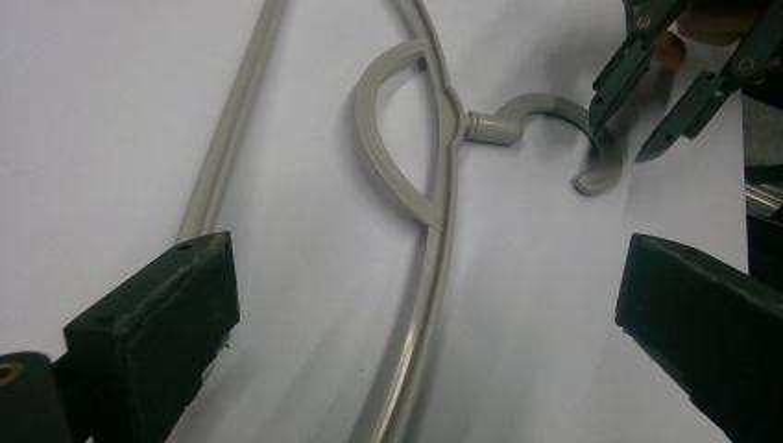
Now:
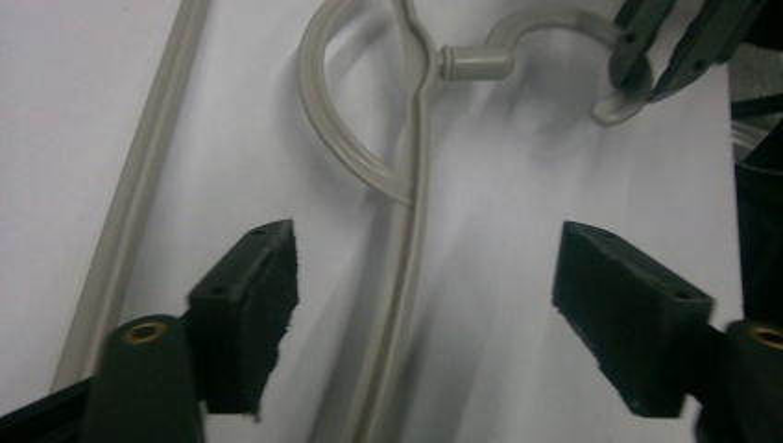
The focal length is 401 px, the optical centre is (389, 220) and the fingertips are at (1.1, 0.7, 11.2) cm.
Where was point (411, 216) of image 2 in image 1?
[443, 240]
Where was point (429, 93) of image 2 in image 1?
[458, 146]
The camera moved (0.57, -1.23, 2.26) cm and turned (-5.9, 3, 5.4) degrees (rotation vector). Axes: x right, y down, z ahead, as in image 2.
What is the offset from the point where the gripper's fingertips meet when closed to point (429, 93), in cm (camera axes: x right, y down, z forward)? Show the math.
In image 1: (458, 146)
Lens distortion: too large to triangulate
Depth ≈ 16.6 cm
Right of the camera = (x − centre x) × depth ÷ focal length = (429 − 389) × 16.6 ÷ 401 = 1.7 cm
Down from the camera = (y − centre y) × depth ÷ focal length = (93 − 220) × 16.6 ÷ 401 = -5.3 cm
Offset = (right, down, depth) − fingertips = (1.7, -5.3, 16.6) − (1.1, 0.7, 11.2) = (0.6, -6.0, 5.4) cm
Is that point where the fingertips would close? no
